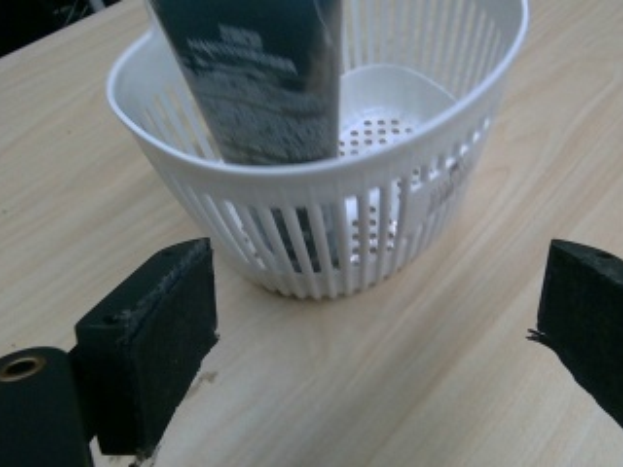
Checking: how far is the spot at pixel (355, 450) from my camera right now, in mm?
170
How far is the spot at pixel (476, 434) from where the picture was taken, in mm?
167
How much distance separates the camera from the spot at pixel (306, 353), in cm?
19.4
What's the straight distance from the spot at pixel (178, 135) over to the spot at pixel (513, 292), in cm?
16.9
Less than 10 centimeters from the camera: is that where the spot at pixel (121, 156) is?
no
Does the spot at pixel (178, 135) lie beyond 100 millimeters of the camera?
yes
